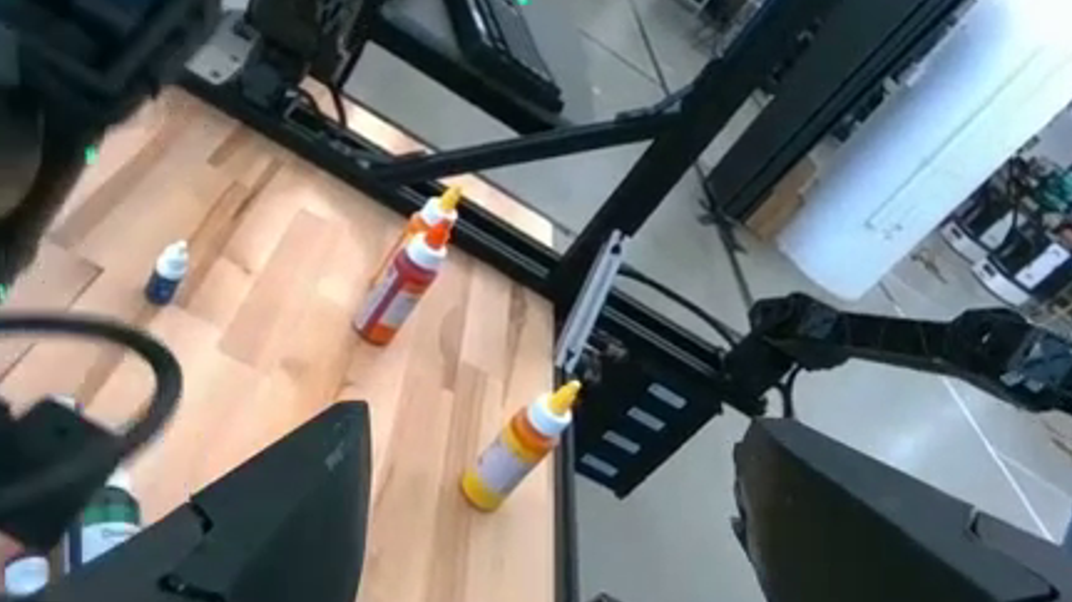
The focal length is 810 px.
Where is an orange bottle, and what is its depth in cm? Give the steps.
Pixel: (409, 277)
Endpoints: (363, 338), (444, 224)
Span in the image = √((444 - 363)² + (338 - 224)²) = 140 px
Real span ≈ 10.9 cm
Distance from the camera = focal length × real span / span in the image = 810 × 10.9 / 140 = 63.1 cm
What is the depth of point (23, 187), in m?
0.23
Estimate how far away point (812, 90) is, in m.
3.74
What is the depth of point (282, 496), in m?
0.07
